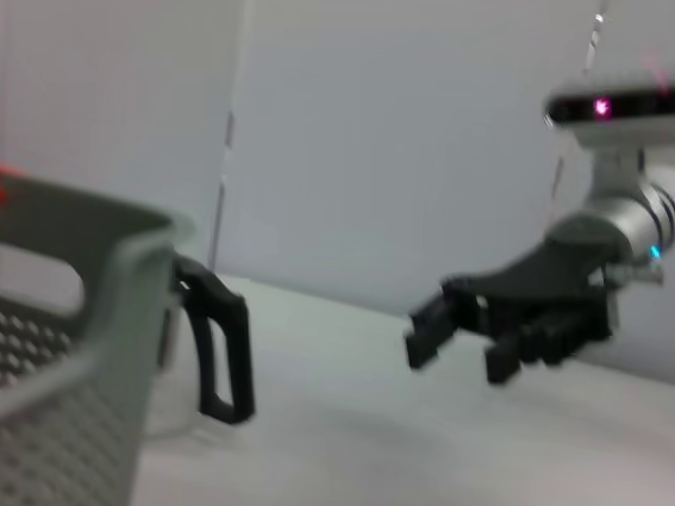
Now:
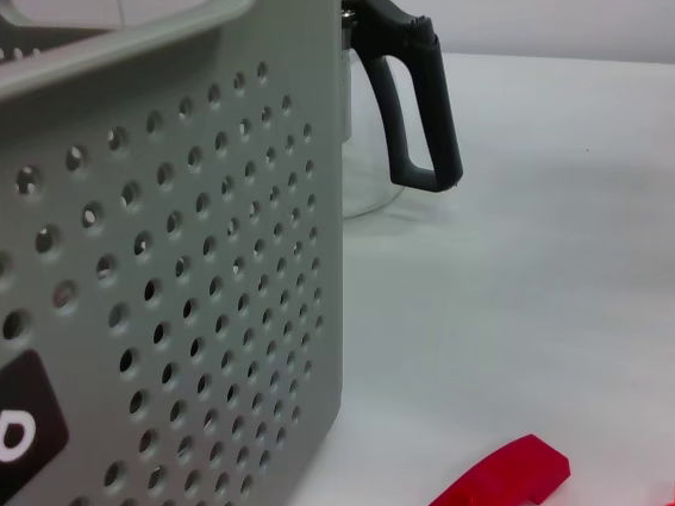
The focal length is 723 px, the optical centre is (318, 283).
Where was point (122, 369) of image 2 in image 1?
out of view
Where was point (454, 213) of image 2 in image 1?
[246, 443]
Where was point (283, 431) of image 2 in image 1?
out of view
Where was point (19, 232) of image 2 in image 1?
out of view
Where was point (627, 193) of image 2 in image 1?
[380, 443]
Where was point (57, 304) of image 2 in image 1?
out of view
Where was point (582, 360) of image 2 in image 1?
out of view
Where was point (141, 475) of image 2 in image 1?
out of view
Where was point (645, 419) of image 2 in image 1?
out of view
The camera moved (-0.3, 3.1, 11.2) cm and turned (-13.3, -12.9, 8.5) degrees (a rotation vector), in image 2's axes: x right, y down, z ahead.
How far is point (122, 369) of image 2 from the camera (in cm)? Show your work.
In image 1: out of view, so can't triangulate
Depth ≈ 14.2 cm
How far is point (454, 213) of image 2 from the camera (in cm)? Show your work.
In image 1: (246, 443)
Lens distortion: small
Corrected for the turn = (246, 443) rotated by (13.3, 12.9, -8.5) degrees = (421, 270)
Parallax in y = 270 - 213 = 57 px
Pixels from centre = 270 - 283 = -13 px
Depth = (focal length · move down - pixels from centre · move ahead) / parallax = (723 · 3.1 - (-13) · 11.2) / 57 = (2241.3 - (-145.6)) / 57 = 2386.9 / 57 = 41.9 cm
